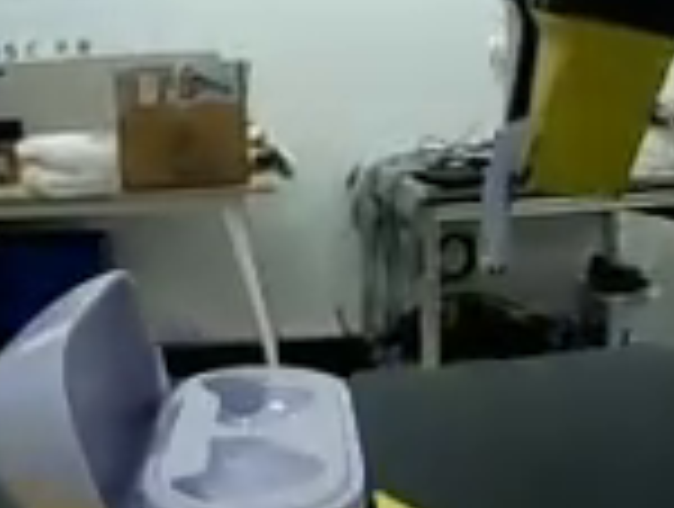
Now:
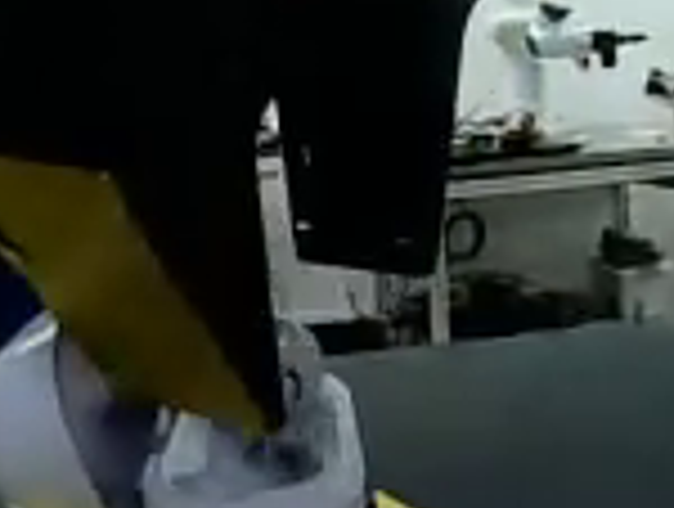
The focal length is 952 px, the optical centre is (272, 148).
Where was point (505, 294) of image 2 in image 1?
[493, 316]
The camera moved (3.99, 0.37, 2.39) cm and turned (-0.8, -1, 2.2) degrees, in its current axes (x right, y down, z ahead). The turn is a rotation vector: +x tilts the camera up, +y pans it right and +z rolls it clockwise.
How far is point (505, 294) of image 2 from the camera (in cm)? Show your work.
Same point in image 1: (493, 316)
Lens distortion: too large to triangulate
Depth ≈ 281.9 cm
